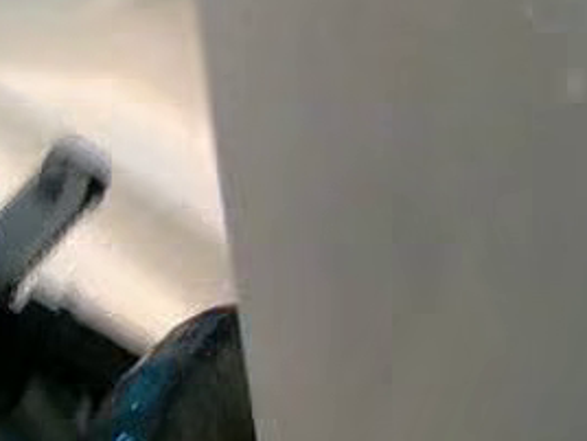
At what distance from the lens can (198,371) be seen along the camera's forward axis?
72mm

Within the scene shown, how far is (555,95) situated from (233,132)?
0.069 ft

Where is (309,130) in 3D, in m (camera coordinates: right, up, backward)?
(0.001, 0.006, -0.056)

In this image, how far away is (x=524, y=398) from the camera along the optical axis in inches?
2.33

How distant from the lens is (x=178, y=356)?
0.07 metres

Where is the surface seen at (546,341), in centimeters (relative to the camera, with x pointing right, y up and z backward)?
(1.7, -0.8, -5.8)

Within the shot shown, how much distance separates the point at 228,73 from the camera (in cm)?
5.8

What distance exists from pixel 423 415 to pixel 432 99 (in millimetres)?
21

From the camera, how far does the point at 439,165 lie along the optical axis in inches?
2.16

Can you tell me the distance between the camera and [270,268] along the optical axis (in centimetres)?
6.1

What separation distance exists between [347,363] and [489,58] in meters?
0.02

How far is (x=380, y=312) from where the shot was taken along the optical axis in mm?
58

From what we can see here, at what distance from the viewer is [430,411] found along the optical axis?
0.06m

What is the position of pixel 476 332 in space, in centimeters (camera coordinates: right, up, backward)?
(1.2, -0.7, -5.7)

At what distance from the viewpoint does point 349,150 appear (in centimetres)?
5.6
